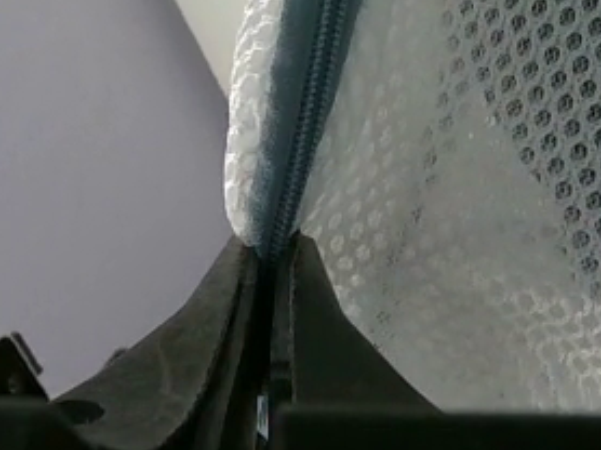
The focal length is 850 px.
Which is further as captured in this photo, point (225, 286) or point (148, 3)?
point (148, 3)

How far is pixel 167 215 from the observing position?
825 millimetres

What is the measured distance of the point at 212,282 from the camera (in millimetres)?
116

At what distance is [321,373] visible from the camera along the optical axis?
0.09 metres

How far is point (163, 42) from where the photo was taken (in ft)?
2.64

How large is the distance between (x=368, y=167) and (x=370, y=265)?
19mm

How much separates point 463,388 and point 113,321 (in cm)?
68.1

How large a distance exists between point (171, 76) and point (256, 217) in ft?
2.29

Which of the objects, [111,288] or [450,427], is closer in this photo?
[450,427]

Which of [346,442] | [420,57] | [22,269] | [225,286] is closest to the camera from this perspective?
[346,442]

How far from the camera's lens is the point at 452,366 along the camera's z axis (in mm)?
168

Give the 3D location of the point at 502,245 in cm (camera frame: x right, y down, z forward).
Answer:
(3.9, 0.4, 16.5)

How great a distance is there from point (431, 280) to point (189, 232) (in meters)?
0.68

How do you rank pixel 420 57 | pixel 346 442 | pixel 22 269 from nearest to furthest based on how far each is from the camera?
pixel 346 442
pixel 420 57
pixel 22 269

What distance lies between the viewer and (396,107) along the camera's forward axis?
15.6 cm

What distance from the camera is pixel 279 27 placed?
5.46 inches

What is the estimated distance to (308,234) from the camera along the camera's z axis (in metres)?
0.15

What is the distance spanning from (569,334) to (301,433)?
0.14 m

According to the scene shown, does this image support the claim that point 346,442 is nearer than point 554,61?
Yes

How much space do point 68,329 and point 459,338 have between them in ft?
2.24

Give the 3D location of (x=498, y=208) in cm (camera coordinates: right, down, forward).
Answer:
(3.8, -0.3, 16.4)

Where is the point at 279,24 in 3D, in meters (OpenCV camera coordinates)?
(-0.003, -0.033, 0.139)

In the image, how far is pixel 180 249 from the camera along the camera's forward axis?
0.83 m
